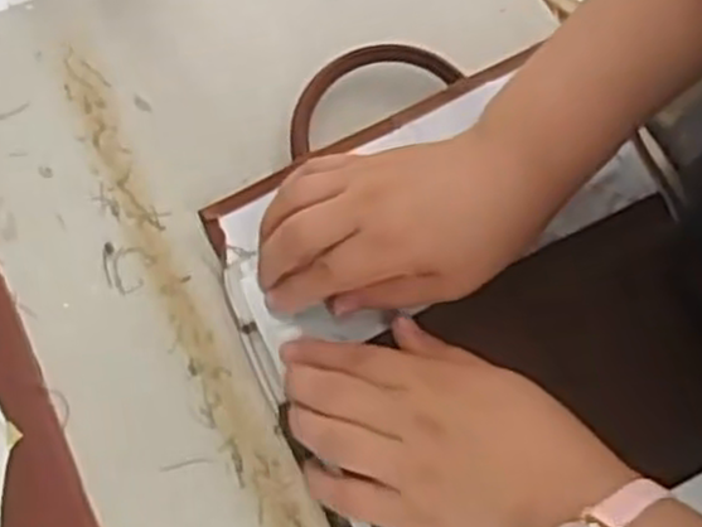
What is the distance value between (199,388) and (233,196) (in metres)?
0.10

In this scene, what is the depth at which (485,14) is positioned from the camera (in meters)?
0.54

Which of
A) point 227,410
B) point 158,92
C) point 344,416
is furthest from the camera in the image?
point 158,92

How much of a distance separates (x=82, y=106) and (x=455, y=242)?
0.22 metres

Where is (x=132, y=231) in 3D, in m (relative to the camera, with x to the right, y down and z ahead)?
(-0.116, -0.017, 0.477)

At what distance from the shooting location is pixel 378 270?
1.394 ft

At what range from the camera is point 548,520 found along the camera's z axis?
15.72 inches

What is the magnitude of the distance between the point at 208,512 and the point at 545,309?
196 mm

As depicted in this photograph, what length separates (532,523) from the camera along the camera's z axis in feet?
1.32

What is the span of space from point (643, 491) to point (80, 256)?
0.910 feet

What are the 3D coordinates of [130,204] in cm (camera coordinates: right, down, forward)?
(-11.9, -3.1, 48.1)

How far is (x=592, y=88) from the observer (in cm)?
42.5

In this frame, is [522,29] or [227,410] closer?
[227,410]

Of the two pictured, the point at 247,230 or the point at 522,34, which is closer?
the point at 247,230

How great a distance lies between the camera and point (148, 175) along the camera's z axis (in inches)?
19.24

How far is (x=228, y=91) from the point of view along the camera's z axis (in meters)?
0.51

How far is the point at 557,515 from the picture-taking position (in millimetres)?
399

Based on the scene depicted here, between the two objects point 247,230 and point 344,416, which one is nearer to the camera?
point 344,416

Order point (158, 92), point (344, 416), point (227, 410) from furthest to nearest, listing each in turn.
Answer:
1. point (158, 92)
2. point (227, 410)
3. point (344, 416)

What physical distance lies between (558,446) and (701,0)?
0.643ft

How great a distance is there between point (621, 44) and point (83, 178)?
0.27m

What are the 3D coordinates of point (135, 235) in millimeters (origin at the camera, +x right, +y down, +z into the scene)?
(-115, -15, 476)

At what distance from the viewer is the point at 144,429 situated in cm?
44.7
